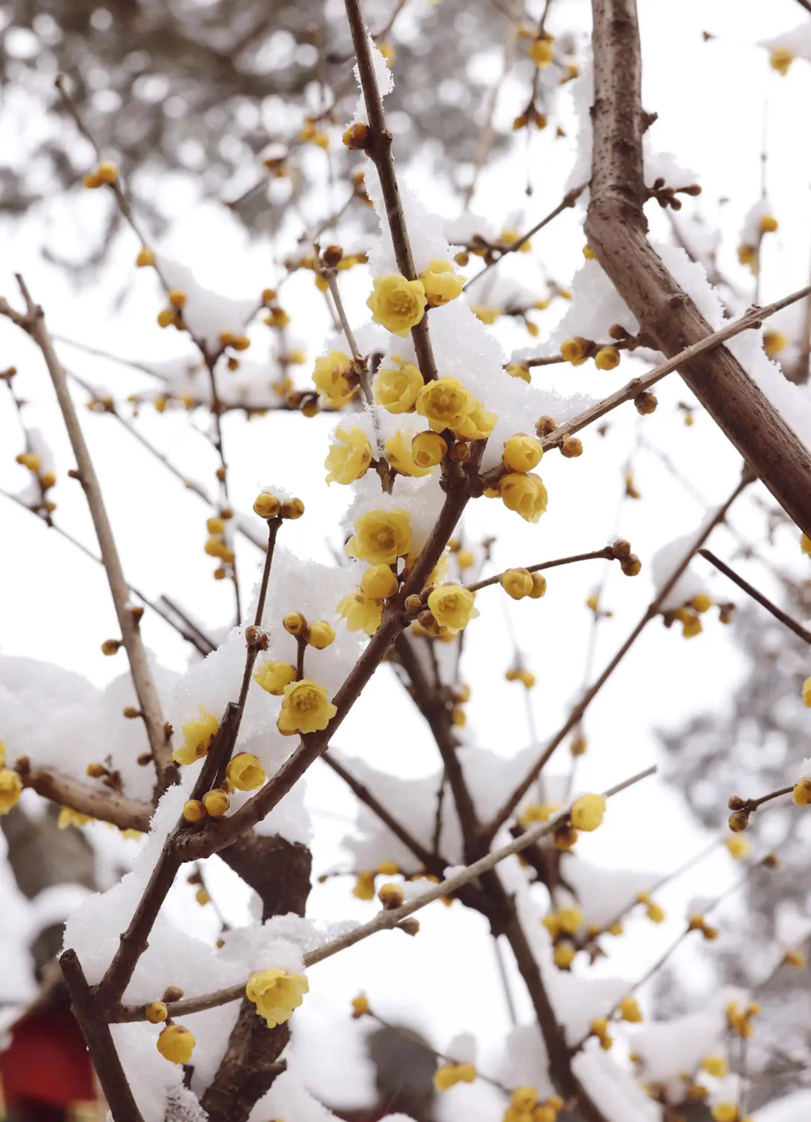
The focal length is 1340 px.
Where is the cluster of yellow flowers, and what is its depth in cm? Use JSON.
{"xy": [413, 295], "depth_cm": 41.6}
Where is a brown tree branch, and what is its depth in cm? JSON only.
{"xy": [385, 914], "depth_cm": 49.7}
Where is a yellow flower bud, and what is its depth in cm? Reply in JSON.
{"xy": [381, 536], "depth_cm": 44.4}
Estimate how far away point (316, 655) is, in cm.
47.5
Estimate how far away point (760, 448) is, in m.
0.539
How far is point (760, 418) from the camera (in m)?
0.542
